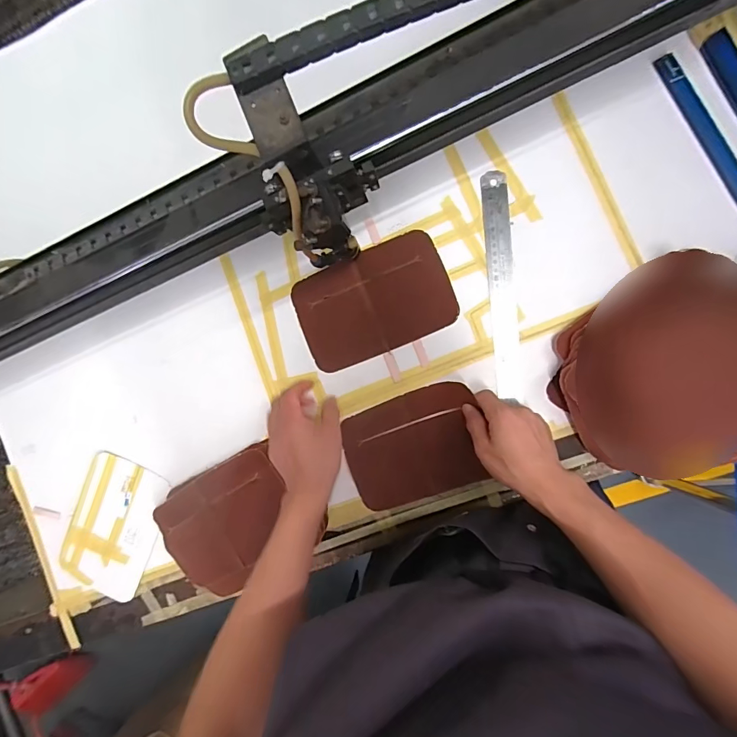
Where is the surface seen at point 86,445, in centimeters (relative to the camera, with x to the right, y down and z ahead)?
(-40.8, 11.1, 60.1)

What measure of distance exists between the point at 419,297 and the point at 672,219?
1.012ft

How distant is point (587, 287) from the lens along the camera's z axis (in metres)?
0.49

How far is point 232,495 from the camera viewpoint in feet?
1.78

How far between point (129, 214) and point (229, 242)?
0.428 feet

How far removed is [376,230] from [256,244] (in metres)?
0.16

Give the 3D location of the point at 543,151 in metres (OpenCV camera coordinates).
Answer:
(0.207, -0.258, 0.493)

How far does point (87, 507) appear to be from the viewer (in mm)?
608

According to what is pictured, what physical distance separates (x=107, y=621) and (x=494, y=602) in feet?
1.99

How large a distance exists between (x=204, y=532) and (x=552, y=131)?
66.4 cm

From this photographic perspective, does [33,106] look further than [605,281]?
Yes

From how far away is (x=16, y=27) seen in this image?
1.943ft

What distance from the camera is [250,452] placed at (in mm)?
551

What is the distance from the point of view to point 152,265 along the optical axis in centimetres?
42.6

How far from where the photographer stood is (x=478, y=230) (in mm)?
512

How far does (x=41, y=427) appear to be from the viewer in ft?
2.00

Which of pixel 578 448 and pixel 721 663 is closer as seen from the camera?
pixel 721 663

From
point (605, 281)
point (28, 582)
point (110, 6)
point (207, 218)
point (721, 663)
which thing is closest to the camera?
point (721, 663)

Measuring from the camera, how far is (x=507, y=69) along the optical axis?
0.35 m

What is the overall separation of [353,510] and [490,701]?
0.32 m

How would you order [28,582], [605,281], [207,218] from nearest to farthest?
1. [207,218]
2. [605,281]
3. [28,582]

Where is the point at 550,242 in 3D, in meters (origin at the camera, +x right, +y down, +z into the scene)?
(0.218, -0.151, 0.499)

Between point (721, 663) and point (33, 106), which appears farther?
point (33, 106)
